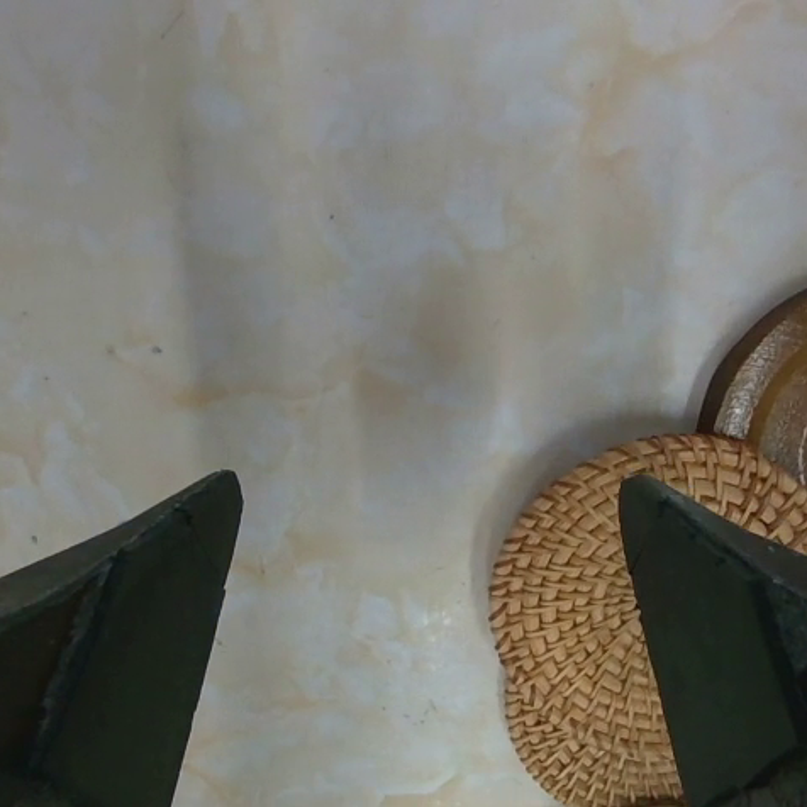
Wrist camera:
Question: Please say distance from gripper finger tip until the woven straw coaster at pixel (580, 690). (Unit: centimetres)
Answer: 10.3 centimeters.

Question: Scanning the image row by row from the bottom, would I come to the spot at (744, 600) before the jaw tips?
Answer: Yes.

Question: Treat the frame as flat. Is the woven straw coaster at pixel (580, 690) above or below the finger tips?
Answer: Below.

